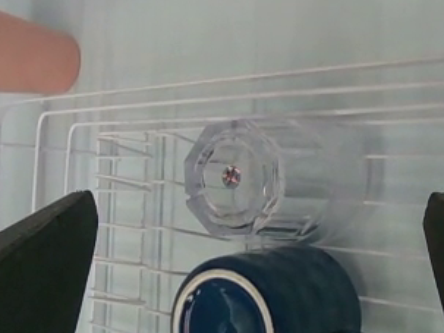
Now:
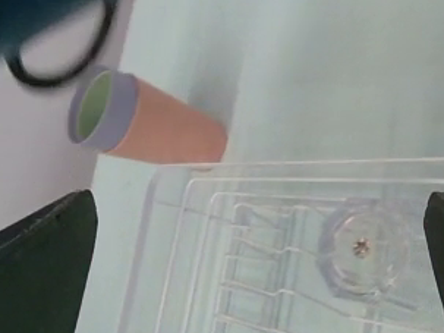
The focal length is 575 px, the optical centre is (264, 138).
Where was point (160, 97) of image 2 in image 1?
out of view
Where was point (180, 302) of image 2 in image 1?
hidden
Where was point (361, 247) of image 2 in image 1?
[231, 176]
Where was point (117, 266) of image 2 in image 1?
out of view
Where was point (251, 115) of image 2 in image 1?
[102, 32]
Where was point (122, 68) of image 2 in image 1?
out of view
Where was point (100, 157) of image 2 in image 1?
out of view
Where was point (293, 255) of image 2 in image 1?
[167, 183]
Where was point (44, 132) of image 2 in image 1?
out of view
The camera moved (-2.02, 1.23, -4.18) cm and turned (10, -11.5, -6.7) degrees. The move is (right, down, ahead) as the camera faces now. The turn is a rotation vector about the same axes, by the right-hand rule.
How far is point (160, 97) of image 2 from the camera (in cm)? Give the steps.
Match in image 1: out of view, so can't triangulate
Depth ≈ 58.3 cm
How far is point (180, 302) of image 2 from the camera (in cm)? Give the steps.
Match in image 1: hidden, so can't triangulate
Depth ≈ 62.6 cm
